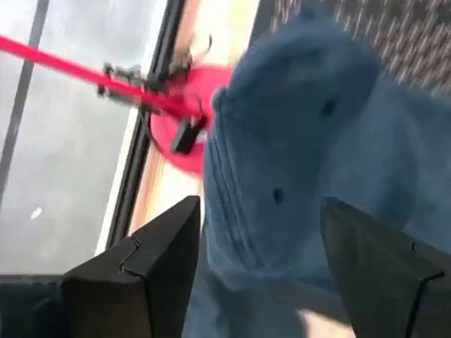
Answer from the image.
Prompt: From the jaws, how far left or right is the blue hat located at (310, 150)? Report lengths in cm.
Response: 4.3 cm right

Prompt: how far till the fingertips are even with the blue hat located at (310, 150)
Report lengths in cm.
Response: ~11.0 cm

